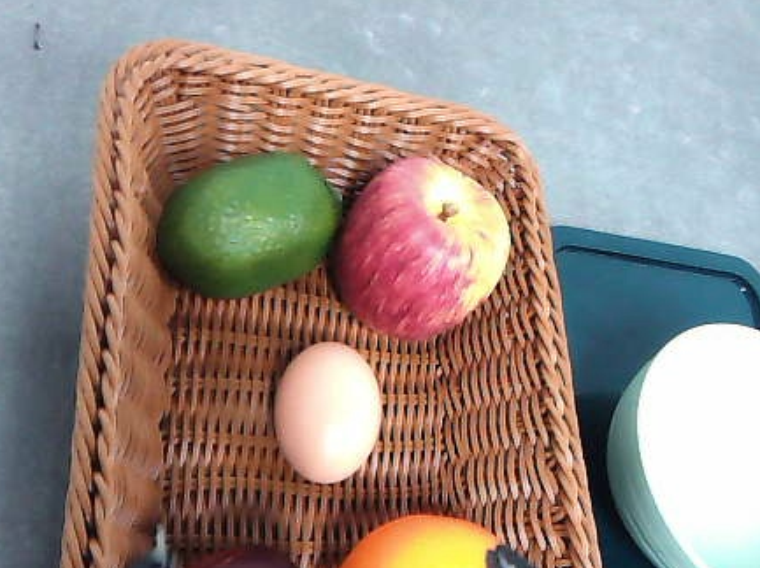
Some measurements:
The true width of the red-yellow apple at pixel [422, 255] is 7 centimeters.
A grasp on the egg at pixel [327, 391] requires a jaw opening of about 4 centimeters.
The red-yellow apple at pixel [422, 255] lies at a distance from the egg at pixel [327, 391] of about 7 centimeters.
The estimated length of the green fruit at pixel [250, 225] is 8 centimeters.
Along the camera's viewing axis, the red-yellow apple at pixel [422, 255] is 32 centimeters out.
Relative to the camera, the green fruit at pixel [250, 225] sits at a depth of 31 centimeters.
